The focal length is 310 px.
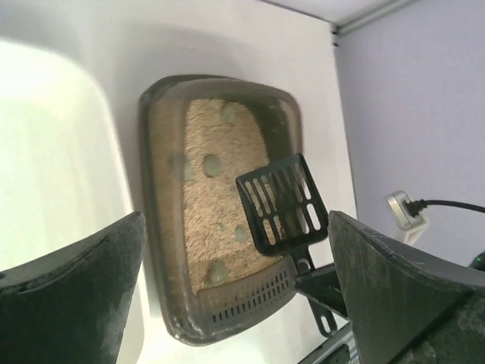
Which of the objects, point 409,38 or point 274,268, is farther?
point 409,38

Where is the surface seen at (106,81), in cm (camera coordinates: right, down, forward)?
(-17.7, -13.0, 39.7)

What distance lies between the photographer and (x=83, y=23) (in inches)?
15.11

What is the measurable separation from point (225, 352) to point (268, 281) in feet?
0.469

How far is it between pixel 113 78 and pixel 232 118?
190 millimetres

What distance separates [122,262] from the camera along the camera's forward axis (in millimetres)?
120

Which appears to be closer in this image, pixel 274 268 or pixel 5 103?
pixel 5 103

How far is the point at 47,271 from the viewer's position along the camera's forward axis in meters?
0.080

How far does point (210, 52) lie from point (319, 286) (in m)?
0.394

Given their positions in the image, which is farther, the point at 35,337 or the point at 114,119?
the point at 114,119

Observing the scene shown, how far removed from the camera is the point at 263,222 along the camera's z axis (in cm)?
41.4

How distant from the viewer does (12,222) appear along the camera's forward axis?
0.324 meters

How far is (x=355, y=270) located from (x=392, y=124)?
729 millimetres

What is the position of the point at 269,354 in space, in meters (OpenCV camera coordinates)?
(0.049, 0.310, 0.552)

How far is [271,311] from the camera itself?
18.16 inches

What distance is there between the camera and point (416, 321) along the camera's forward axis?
7.6 cm

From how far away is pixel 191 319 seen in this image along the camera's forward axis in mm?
362
